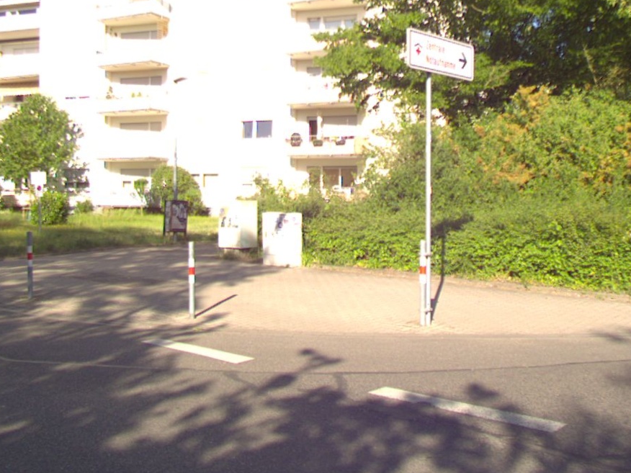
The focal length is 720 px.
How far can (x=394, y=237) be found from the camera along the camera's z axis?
44.2ft

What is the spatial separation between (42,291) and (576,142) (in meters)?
11.9

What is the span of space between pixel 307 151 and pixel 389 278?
2591 cm

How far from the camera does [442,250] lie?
41.4 feet

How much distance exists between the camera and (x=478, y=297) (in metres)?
11.3

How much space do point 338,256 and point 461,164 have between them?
3331mm

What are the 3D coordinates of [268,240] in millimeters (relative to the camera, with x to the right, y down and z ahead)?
(-946, 64, 14516)

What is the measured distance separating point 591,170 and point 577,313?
6202 millimetres

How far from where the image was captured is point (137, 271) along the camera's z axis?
15.6 metres

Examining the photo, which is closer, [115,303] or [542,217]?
[115,303]

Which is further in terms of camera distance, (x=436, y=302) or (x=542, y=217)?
(x=542, y=217)

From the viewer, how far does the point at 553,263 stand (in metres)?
11.5

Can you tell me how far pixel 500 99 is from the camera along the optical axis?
22.1 m

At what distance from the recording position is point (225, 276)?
14.4 meters

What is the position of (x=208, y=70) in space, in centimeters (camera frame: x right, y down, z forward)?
(-630, -948, 4174)

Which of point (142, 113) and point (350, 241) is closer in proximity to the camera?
point (350, 241)

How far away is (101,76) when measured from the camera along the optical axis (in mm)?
42655

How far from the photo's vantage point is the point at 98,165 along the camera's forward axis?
42.9 meters

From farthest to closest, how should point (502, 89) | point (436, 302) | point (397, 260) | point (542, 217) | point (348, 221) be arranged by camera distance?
point (502, 89) > point (348, 221) > point (397, 260) > point (542, 217) > point (436, 302)

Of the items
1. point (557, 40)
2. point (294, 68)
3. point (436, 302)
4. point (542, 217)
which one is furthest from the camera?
point (294, 68)

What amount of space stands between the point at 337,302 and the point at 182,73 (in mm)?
34006

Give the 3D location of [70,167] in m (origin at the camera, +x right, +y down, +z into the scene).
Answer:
(-15.44, -4.24, 44.94)

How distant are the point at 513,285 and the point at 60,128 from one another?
123 ft
